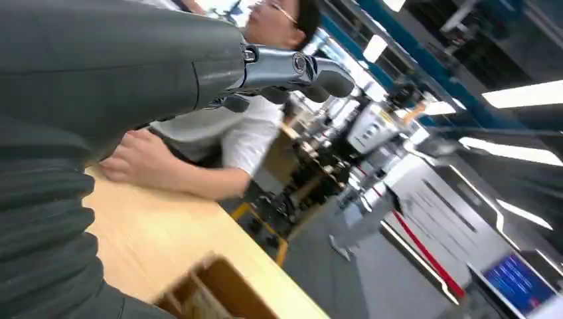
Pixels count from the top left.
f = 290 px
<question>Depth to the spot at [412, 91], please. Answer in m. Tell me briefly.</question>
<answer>The spot at [412, 91] sits about 1.84 m away.</answer>
